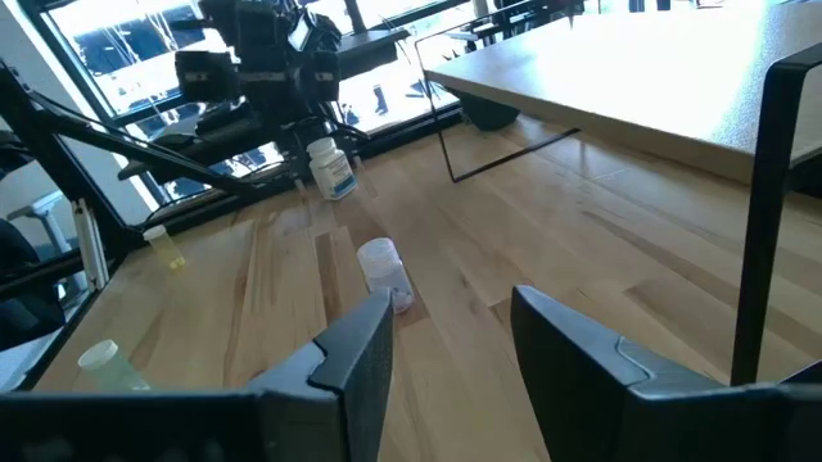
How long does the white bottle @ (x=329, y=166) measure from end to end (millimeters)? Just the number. 88
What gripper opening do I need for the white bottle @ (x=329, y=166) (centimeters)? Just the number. 5.4
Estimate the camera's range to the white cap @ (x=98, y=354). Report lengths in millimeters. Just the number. 329
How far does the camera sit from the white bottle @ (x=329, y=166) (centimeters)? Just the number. 59.1
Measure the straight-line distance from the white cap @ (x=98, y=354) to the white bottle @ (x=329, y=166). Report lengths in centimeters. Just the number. 34.9
